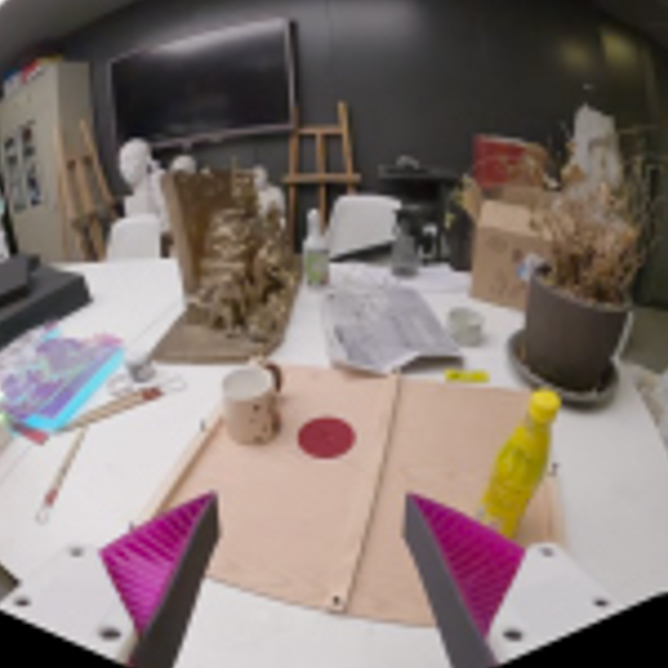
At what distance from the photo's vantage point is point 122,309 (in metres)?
1.072

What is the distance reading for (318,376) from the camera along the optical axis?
75.4 centimetres

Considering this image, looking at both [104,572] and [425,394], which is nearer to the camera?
[104,572]

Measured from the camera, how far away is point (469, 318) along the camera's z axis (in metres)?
0.870

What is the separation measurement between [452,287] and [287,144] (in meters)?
1.931

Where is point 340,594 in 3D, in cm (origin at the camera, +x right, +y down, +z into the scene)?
(1.1, 28.5, 35.9)

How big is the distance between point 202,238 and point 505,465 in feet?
2.669

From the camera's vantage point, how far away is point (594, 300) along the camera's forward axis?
0.603 m

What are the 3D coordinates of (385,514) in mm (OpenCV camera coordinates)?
(70, 237, 473)

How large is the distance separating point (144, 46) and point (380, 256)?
2576mm

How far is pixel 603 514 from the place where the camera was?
42.6 cm

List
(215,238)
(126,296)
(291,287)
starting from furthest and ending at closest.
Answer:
(126,296) > (291,287) > (215,238)

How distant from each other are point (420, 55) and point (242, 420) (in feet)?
8.488

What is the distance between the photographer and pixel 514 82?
2.002 m

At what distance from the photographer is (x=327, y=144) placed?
2.458 meters

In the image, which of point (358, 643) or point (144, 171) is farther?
point (144, 171)

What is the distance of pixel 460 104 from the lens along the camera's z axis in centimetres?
216.4

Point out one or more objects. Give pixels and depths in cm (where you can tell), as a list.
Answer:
- white table (639, 527)
- potted dry plant (581, 305): 57.1 cm
- yellow bottle (523, 456): 34.4 cm
- round dark red coaster (327, 434): 60.9 cm
- small metallic cup (251, 403): 55.5 cm
- tan mat (318, 496): 50.4 cm
